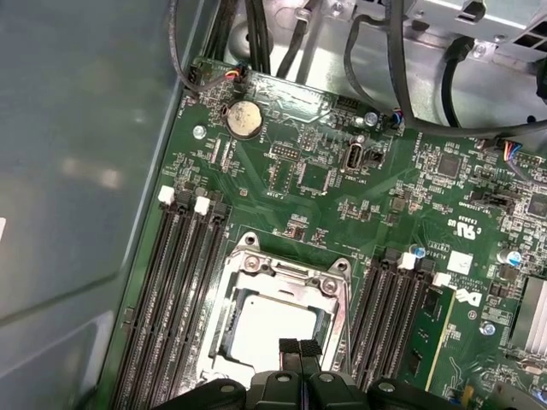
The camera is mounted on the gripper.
- Ranking the cpu cover near 291,275 and the spot at 482,34 by distance from the camera, which comes out farther?
- the cpu cover near 291,275
- From this vantage point, how far off is the spot at 62,244?
- approximately 0.128 m
- What distance separates the spot at 341,20 from the camera?
- approximately 0.211 m
